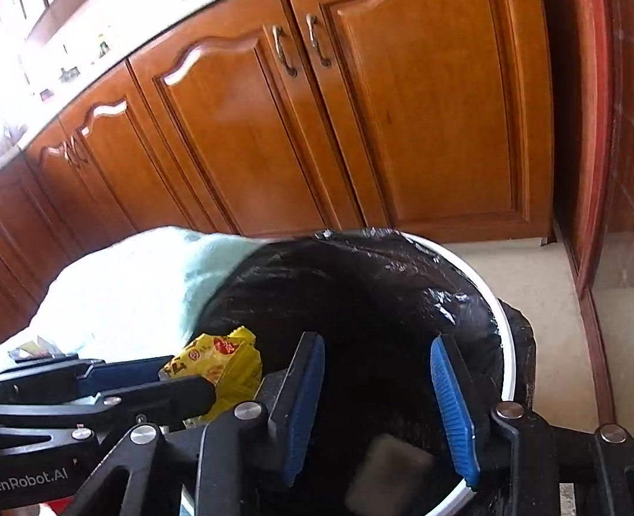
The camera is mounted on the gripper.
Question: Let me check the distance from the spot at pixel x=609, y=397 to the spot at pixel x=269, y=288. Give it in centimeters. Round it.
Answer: around 58 cm

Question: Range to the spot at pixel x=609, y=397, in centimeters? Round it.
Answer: around 42 cm

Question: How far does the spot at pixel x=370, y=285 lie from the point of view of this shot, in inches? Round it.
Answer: around 10 in

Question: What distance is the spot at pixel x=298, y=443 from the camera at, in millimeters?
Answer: around 79 mm

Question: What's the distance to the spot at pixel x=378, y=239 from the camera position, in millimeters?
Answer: around 219 mm

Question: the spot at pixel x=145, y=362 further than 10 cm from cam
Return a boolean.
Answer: true

